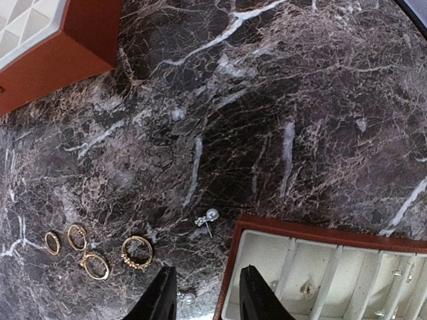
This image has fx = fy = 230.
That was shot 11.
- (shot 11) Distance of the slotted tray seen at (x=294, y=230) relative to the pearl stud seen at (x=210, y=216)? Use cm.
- That's roughly 4.6 cm.
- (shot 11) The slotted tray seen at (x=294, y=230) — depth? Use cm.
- That's 10.3 cm.
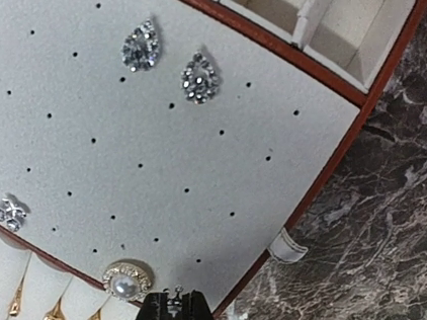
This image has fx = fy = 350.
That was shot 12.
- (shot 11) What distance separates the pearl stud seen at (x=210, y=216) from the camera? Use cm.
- 12.5 cm or so.
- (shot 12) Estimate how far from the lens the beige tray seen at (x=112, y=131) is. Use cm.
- 8.8 cm from the camera.
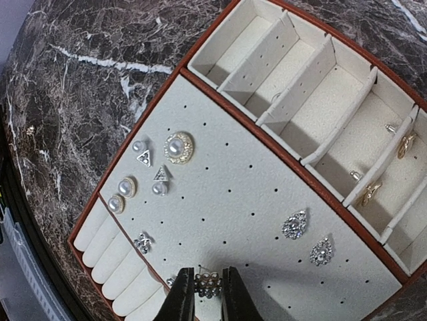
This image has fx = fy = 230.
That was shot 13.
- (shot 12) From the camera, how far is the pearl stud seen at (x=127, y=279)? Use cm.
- 10.0 cm from the camera.
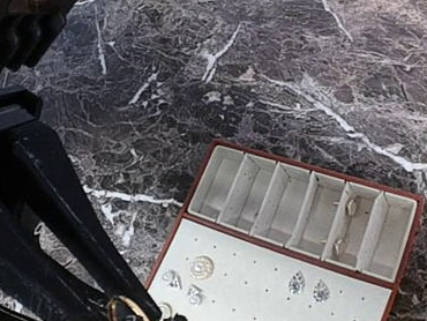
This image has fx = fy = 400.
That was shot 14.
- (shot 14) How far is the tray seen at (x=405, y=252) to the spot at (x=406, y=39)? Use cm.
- Looks like 18.3 cm.
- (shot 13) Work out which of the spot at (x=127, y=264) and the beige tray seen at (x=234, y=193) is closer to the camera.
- That would be the beige tray seen at (x=234, y=193).
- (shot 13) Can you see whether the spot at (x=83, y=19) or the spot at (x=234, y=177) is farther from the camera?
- the spot at (x=83, y=19)
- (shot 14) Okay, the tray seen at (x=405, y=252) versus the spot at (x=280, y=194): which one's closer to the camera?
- Pretty sure it's the tray seen at (x=405, y=252).
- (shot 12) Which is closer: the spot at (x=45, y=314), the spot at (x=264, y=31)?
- The nearer one is the spot at (x=264, y=31).
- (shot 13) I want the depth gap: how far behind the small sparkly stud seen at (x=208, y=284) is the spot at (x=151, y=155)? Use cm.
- It's 3.3 cm farther away.
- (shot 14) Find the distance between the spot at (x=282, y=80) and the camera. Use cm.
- 32.3 cm or so.
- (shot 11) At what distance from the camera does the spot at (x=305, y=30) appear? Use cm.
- It's 12.2 cm away.
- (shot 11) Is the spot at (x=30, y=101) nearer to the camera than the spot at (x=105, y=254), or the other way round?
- The spot at (x=105, y=254), by the look of it.
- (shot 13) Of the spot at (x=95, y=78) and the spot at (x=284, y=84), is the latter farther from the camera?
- no
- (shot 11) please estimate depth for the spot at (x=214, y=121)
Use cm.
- 13.2 cm.
